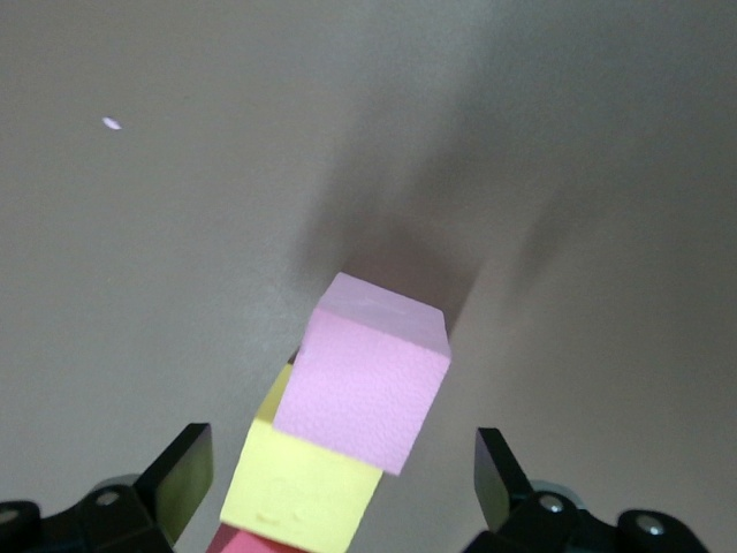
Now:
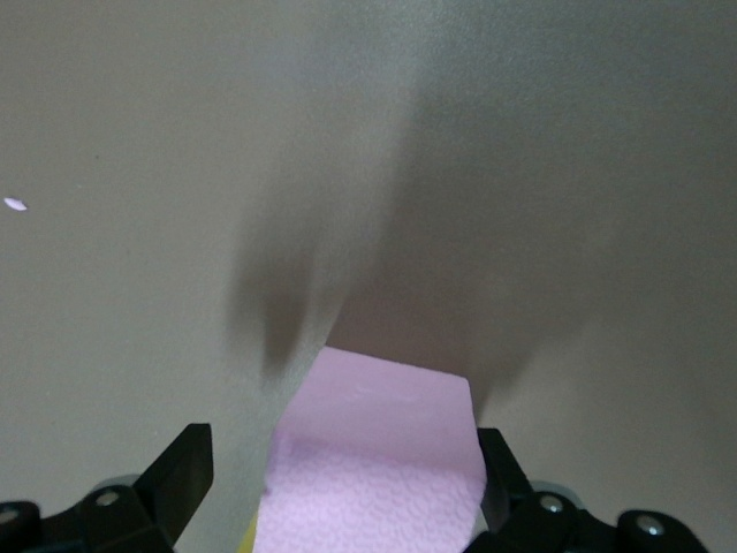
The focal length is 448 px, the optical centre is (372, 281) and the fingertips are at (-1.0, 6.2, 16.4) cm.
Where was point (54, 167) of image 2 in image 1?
[149, 100]
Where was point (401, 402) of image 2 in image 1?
[396, 312]
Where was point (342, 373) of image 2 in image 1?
[355, 289]
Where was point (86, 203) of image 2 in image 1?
[171, 132]
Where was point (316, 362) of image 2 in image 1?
[335, 280]
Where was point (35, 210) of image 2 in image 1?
[127, 130]
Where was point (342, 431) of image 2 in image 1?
[359, 317]
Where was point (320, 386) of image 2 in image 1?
[340, 292]
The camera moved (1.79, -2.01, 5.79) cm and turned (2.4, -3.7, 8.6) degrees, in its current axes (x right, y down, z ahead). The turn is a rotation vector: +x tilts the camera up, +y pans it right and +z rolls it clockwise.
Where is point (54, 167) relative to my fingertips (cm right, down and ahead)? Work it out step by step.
Match in image 1: (149, 100)
Lens distortion: small
Without the rotation = (149, 100) rotated by (-2.4, 3.7, -8.6) degrees = (165, 158)
Parallax in x = 165 - 54 = 111 px
Pixels from centre = 165 - 372 = -207 px
Depth = (focal length · move right - pixels from centre · move ahead) / parallax = (448 · 1.79 - (-207) · 5.79) / 111 = (801.92 - (-1198.53)) / 111 = 2000.45 / 111 = 18.0 cm
Right of the camera = (x - centre x) · depth / focal length = (54 - 372) · 18.0 / 448 = -12.8 cm
Down from the camera = (y - centre y) · depth / focal length = (167 - 281) · 18.0 / 448 = -4.6 cm
From the fingertips = (right, down, depth) - fingertips = (-12.8, -4.6, 18.0) - (-1.0, 6.2, 16.4) = (-11.8, -10.8, 1.6) cm
Is that point where the fingertips would close? no
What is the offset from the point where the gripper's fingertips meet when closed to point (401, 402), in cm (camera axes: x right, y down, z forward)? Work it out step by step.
Match in image 1: (396, 312)
Lens distortion: small
Without the rotation = (396, 312) rotated by (-2.4, 3.7, -8.6) degrees = (431, 325)
Parallax in y = 325 - 402 = -77 px
Pixels from centre = 325 - 281 = 44 px
Depth = (focal length · move down - pixels from centre · move ahead) / parallax = (448 · (-2.01) - 44 · 5.79) / (-77) = (-900.48 - 254.76) / (-77) = -1155.24 / (-77) = 15.0 cm
Right of the camera = (x - centre x) · depth / focal length = (401 - 372) · 15.0 / 448 = 1.0 cm
Down from the camera = (y - centre y) · depth / focal length = (402 - 281) · 15.0 / 448 = 4.1 cm
From the fingertips = (right, down, depth) - fingertips = (1.0, 4.1, 15.0) - (-1.0, 6.2, 16.4) = (2.0, -2.1, -1.4) cm
Is that point where the fingertips would close? no
